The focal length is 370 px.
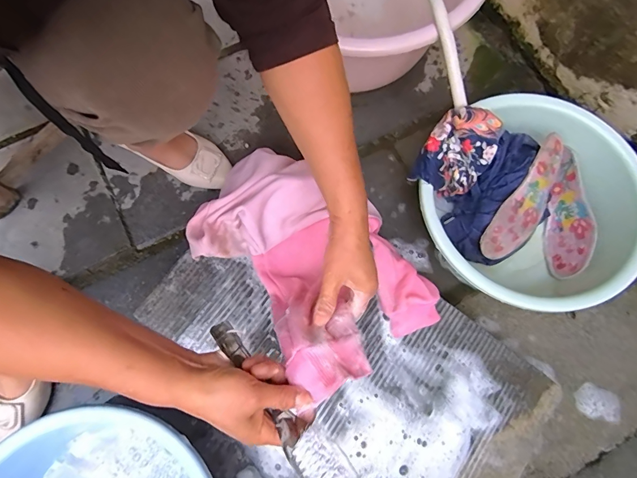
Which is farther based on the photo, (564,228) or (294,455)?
(564,228)

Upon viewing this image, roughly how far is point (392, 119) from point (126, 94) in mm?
585

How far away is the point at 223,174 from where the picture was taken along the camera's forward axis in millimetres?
678

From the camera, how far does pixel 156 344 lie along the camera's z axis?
34.4 centimetres

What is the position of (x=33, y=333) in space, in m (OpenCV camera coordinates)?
(-0.229, 0.076, 0.293)

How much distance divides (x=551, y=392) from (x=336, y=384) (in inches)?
17.05

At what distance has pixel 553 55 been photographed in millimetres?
718

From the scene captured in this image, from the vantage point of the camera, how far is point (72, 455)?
549 mm

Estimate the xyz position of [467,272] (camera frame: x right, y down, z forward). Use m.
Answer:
(0.223, 0.049, 0.553)

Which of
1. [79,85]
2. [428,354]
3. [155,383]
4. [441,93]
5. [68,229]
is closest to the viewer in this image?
[79,85]

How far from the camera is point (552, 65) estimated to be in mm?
729

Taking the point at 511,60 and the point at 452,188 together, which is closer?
the point at 452,188

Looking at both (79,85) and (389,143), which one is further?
(389,143)

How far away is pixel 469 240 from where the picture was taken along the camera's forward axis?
633 millimetres

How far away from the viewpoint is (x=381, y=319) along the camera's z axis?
575mm

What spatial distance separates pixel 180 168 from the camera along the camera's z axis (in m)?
0.654

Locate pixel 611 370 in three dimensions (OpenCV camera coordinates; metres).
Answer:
(0.502, 0.224, 0.639)

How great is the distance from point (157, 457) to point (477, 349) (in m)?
0.524

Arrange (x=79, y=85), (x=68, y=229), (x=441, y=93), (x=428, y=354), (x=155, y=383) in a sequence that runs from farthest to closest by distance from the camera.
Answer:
1. (x=441, y=93)
2. (x=68, y=229)
3. (x=428, y=354)
4. (x=155, y=383)
5. (x=79, y=85)

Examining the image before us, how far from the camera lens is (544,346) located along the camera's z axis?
0.647 metres

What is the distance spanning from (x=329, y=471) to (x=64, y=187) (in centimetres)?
67.5

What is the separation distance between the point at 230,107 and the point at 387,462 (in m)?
0.681

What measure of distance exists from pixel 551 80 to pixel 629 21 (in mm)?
166
